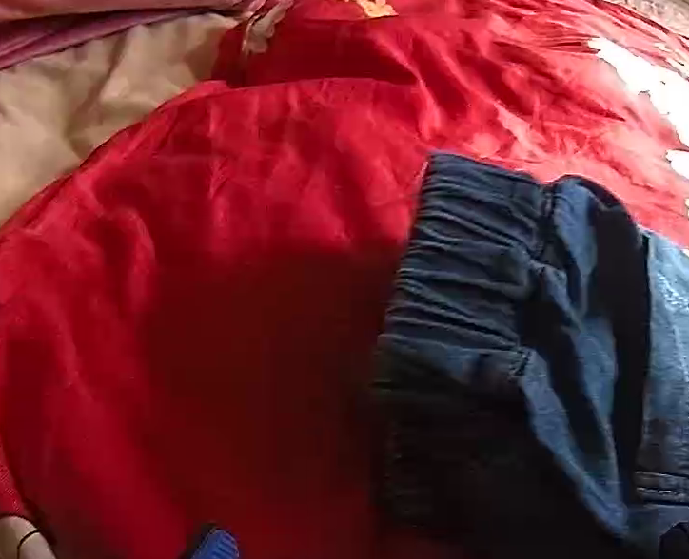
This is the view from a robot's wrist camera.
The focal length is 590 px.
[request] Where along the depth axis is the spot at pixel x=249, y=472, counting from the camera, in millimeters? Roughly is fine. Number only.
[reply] 155
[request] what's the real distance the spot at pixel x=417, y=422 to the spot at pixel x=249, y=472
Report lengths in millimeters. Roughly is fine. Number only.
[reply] 51
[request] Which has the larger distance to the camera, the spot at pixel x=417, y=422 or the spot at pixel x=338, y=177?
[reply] spot at pixel x=338, y=177
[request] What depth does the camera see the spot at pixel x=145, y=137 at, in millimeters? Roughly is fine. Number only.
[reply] 245
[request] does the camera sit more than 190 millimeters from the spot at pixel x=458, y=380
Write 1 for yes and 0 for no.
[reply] 0
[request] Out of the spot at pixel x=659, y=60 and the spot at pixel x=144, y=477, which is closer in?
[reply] spot at pixel x=144, y=477
